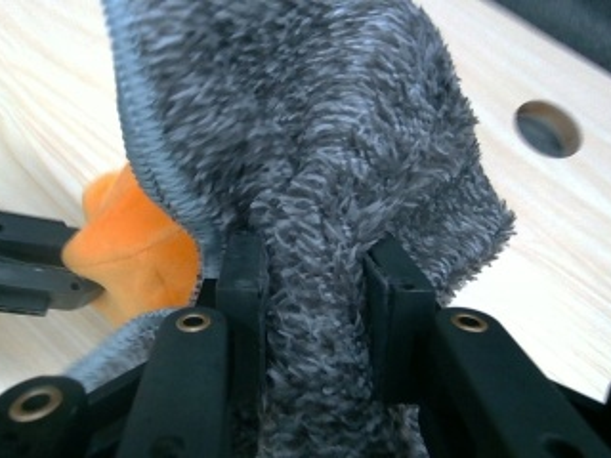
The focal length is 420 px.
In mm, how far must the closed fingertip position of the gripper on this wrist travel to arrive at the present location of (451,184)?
43

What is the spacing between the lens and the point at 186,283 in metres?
0.127

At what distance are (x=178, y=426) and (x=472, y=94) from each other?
0.324 meters

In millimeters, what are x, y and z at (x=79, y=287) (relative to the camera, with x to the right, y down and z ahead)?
(-83, 21, 145)

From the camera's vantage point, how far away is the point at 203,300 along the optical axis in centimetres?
8.1

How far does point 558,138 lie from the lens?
31.4 cm

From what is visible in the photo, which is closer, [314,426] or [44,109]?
[314,426]

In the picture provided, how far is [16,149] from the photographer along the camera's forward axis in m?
0.236

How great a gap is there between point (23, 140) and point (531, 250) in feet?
1.059

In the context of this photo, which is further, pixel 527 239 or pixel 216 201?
pixel 527 239

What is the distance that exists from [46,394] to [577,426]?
6.8cm

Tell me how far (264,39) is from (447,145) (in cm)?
5.0

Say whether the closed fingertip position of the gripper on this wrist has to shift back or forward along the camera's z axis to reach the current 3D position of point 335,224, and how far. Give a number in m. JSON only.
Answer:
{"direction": "back", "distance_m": 0.027}

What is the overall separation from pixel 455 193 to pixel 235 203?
64mm

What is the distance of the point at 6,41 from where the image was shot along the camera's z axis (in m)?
0.264

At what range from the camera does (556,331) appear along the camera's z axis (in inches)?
9.98

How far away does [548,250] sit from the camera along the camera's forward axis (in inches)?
10.78

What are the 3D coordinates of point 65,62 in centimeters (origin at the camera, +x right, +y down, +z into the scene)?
(-16.1, -11.3, 26.5)

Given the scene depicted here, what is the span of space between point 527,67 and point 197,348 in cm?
36.2

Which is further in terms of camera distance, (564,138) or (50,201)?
(564,138)

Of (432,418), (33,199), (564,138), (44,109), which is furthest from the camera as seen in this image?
(564,138)

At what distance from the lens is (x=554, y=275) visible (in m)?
0.268

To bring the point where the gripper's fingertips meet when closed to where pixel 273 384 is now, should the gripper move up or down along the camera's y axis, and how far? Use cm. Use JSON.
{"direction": "down", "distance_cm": 2.3}

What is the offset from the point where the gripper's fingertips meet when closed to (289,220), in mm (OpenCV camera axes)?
(-3, -8, -28)

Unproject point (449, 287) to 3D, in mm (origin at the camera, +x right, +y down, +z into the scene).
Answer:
(38, 15, 113)

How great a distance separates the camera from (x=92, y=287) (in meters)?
0.144

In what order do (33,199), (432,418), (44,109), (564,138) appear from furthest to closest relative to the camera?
(564,138)
(44,109)
(33,199)
(432,418)
